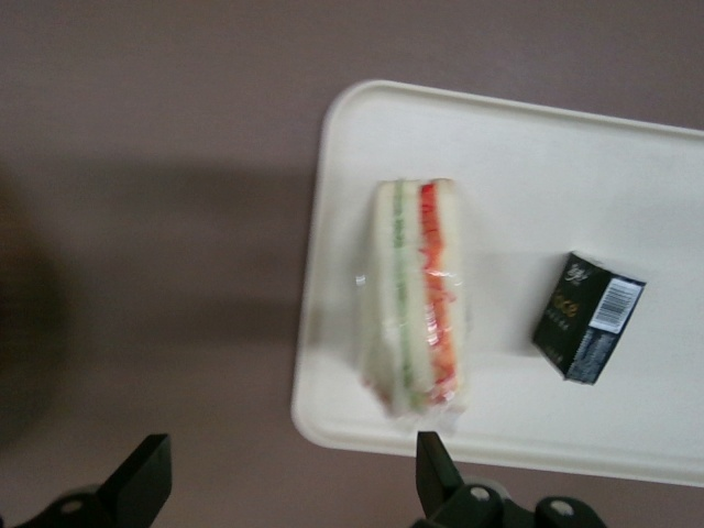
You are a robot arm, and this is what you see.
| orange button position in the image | no orange button in this image |
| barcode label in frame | yes |
